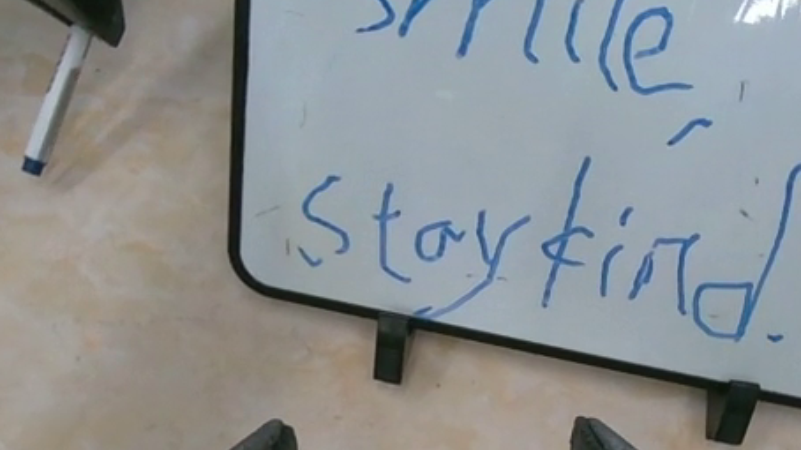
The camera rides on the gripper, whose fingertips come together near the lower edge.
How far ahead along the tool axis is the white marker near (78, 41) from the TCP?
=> 25.0cm
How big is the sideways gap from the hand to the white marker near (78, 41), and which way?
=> left by 17.1cm
